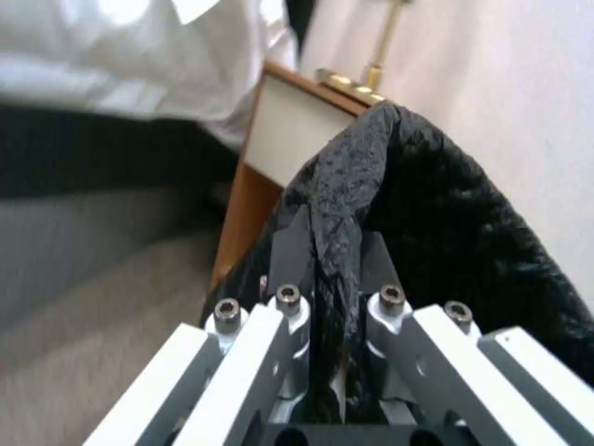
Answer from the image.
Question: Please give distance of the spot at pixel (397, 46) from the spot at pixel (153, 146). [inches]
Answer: ~25 inches

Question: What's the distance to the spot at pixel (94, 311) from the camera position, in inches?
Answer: ~22 inches

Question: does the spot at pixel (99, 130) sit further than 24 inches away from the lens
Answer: no

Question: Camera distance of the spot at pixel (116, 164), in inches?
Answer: ~20 inches

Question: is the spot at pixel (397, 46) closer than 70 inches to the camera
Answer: yes

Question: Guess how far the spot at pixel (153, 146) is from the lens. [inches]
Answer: ~22 inches

